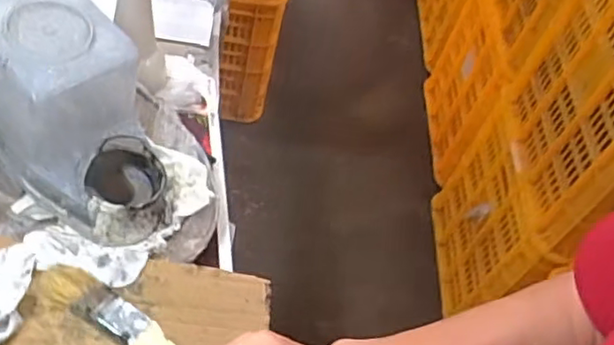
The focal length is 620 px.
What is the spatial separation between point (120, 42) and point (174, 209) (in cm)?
13.9

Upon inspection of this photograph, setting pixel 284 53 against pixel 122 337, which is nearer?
pixel 122 337

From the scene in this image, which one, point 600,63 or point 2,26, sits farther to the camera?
point 600,63

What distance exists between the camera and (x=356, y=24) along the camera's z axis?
5.842 ft

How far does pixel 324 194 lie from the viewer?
5.114 feet

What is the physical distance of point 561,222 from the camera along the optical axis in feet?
3.487

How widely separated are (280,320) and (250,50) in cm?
61.4

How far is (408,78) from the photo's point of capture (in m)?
1.793

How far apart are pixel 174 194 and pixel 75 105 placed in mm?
117

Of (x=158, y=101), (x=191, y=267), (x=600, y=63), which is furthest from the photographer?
(x=600, y=63)

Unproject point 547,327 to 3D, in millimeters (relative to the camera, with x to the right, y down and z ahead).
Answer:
(146, 98, 415)

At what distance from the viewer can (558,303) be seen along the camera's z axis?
1.394 feet

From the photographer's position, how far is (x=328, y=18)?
1.726 metres

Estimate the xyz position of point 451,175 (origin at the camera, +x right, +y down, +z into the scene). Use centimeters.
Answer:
(32.8, 1.0, 155.0)

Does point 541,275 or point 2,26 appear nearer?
point 2,26

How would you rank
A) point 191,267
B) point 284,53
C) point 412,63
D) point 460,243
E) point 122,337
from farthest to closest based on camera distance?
point 412,63 → point 284,53 → point 460,243 → point 191,267 → point 122,337

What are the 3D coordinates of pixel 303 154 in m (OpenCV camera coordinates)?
(-0.016, -0.042, 1.585)

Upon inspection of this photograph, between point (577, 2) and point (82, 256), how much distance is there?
96.2 cm

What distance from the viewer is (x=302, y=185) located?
61.20 inches

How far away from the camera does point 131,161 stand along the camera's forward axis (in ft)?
1.662

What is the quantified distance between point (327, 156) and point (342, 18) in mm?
400

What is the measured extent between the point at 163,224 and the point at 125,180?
0.166ft

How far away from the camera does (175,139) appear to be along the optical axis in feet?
1.789
